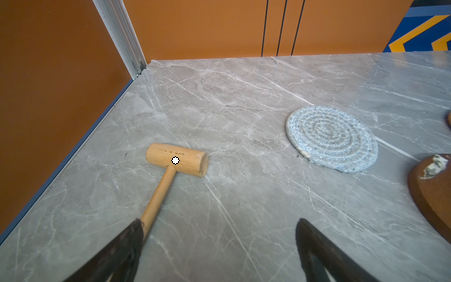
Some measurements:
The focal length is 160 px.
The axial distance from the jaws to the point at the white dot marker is 8.9 cm.
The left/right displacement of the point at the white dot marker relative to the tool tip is 5.2 cm to the left.
